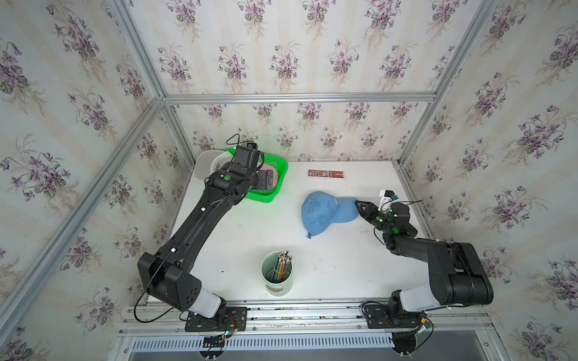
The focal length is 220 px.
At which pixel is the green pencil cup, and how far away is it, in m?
(279, 289), 0.726 m
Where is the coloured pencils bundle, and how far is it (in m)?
(284, 258), 0.699 m
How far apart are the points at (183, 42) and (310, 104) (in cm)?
55.8
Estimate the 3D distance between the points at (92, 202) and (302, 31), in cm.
86.1
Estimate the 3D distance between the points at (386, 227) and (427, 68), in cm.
67.8
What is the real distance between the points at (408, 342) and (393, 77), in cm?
99.2
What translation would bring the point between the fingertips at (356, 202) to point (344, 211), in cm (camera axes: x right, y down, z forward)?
-5.2, 3.4, -0.1
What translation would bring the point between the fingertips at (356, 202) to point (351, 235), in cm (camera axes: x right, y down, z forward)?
-2.2, 13.6, 0.1
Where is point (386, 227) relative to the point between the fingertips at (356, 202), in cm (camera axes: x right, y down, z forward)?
6.0, 7.2, -14.3
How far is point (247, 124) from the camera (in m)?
1.096
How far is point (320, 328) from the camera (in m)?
0.733
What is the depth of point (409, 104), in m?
1.027
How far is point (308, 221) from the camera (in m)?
0.901
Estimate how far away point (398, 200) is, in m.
0.814
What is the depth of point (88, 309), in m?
0.620
